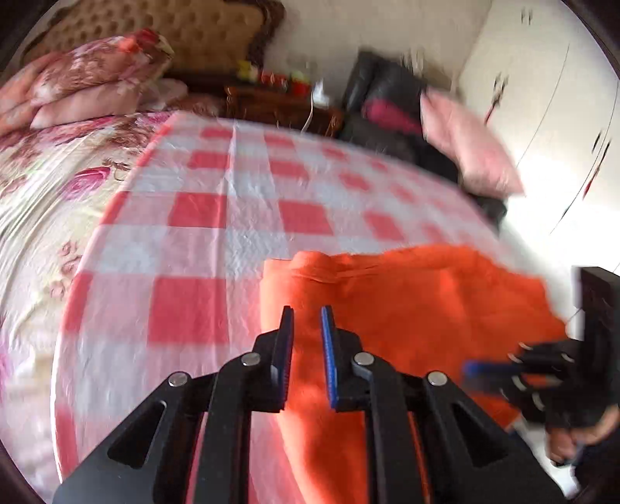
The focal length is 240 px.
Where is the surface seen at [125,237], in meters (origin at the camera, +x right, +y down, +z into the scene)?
(-0.153, -0.017, 0.159)

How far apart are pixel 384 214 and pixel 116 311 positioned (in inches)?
12.39

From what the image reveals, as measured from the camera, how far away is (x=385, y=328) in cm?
16.7

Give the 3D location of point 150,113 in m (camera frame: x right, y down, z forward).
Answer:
(-0.603, -0.547, 0.645)

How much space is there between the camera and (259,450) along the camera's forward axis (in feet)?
0.33

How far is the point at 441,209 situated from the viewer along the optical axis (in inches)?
16.20

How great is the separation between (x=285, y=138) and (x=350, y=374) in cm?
41.5

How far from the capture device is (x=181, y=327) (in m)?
0.13

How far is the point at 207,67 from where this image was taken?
34.38 inches

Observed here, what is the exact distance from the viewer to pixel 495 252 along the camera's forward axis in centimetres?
39.3

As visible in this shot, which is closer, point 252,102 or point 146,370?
point 146,370

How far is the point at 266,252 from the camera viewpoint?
198 millimetres

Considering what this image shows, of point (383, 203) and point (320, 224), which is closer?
point (320, 224)

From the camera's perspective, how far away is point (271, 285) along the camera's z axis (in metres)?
0.16

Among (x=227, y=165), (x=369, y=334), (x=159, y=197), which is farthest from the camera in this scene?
(x=227, y=165)

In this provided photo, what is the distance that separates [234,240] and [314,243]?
0.07m

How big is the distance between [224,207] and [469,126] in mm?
1087

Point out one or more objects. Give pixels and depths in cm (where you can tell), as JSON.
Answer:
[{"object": "dark wood nightstand", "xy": [279, 104], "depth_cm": 85.0}, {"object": "flowery sheet", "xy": [43, 182]}, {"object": "pink pillow", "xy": [468, 147], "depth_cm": 75.7}, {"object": "black chair", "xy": [395, 83], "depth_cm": 92.0}]
